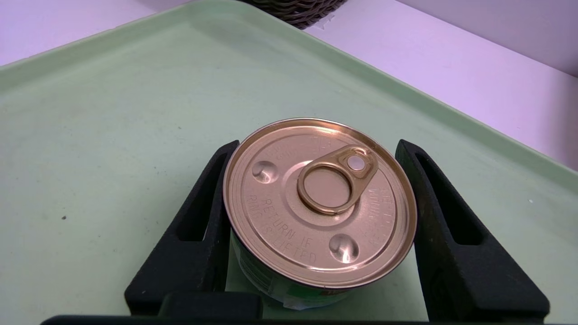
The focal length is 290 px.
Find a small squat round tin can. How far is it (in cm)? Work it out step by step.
Position in the image: (318, 193)
Opposite edges: (232, 227), (411, 190)
Apparent span = √((411 − 232)² + (227 − 190)²) = 183 px
True span ≈ 5.9 cm
Distance = focal length × true span / apparent span = 290 × 5.9 / 183 = 9.3 cm
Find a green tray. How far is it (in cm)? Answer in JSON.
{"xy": [125, 104], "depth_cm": 16.0}
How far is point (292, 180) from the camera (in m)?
0.095
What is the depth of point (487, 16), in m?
0.274
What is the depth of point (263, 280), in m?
0.089
